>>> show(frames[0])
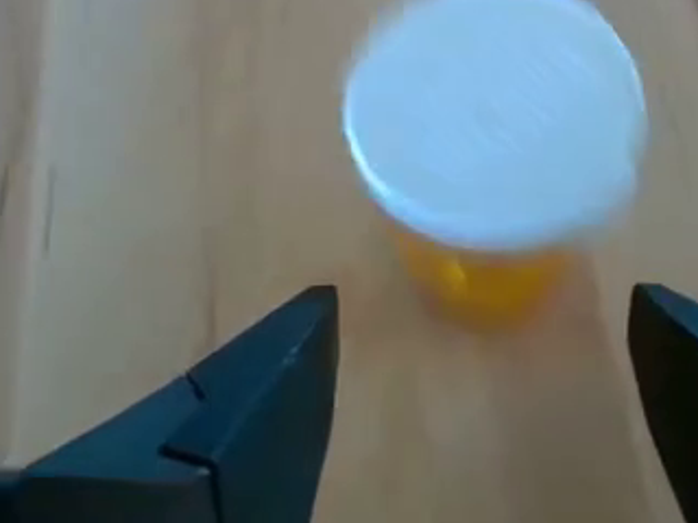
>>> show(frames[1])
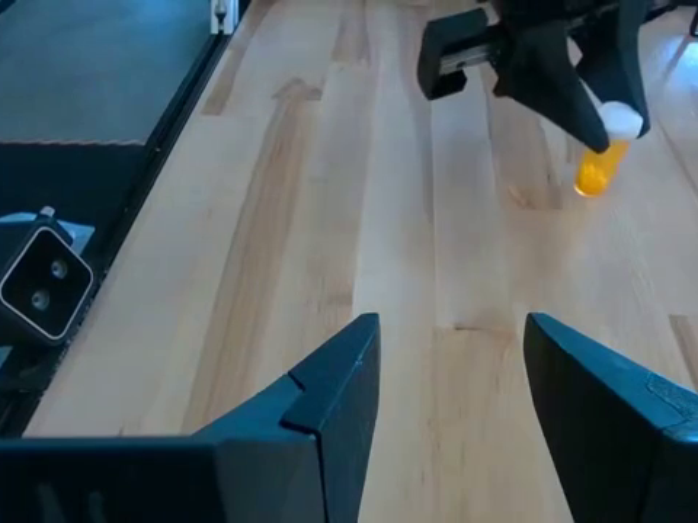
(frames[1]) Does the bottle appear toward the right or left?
right
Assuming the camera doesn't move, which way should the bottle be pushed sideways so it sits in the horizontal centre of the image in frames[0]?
left
